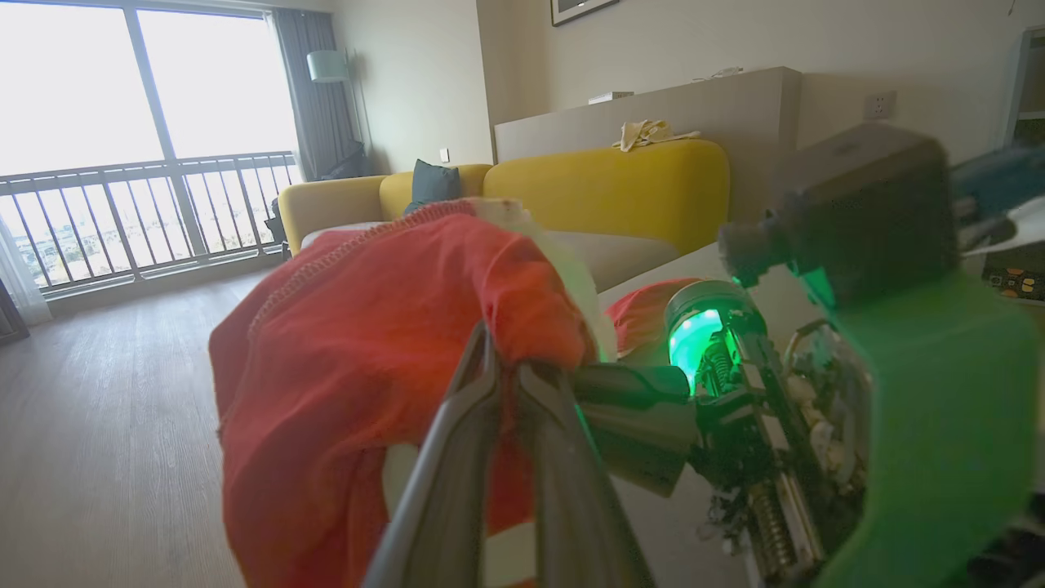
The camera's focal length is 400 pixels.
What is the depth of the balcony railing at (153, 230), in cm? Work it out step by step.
Actual size ≈ 77.8 cm
Endpoints: (146, 162), (158, 271)
Size in pixels = √((158 − 146)² + (271 − 162)²) = 110 px
Depth = focal length × actual size ÷ size in pixels = 400 × 77.8 ÷ 110 = 282.9 cm
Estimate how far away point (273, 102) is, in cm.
325.1
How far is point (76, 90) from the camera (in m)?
2.445
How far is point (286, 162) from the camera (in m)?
3.350
